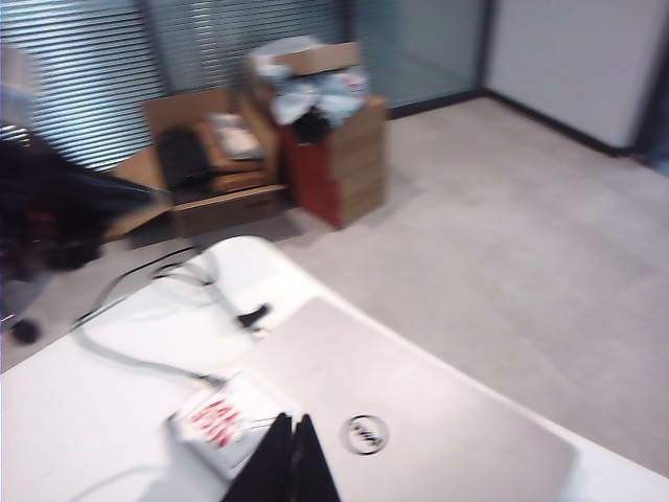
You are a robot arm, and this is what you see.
Question: Which way is the laptop at pixel column 408, row 429 from the fingertips, left or right, and how far?
A. 68 millimeters left B. 68 millimeters right
Answer: B

